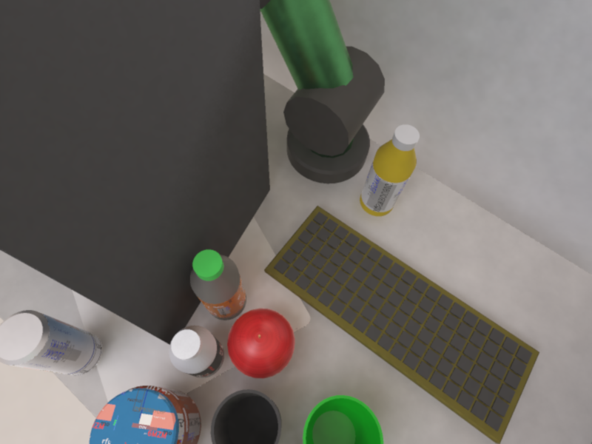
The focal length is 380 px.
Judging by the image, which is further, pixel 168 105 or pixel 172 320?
pixel 172 320

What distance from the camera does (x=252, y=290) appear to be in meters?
0.540

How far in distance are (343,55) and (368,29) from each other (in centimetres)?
19.3

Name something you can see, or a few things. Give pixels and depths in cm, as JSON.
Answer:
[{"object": "can", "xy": [47, 344], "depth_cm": 38.1}, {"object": "keyboard", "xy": [407, 321], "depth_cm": 51.4}, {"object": "bottle", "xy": [196, 351], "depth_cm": 39.9}]

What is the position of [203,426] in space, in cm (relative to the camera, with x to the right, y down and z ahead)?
(-11.3, 24.9, 46.6)

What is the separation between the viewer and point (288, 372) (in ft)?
1.628

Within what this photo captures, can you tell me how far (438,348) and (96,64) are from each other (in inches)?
18.93

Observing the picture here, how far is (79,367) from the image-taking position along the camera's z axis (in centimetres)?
45.6

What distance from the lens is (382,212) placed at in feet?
1.924

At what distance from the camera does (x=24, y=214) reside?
0.654ft

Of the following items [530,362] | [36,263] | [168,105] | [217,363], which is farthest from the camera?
[530,362]

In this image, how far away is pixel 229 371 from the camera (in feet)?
1.624

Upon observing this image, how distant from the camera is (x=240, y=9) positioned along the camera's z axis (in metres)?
0.308

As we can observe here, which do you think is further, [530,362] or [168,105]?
[530,362]

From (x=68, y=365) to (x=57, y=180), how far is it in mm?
315

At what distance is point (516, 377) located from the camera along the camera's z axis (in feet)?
1.588

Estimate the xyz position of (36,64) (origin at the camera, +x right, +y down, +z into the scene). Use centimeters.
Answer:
(-11.6, -7.1, 17.1)

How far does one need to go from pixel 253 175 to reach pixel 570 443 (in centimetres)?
51.7
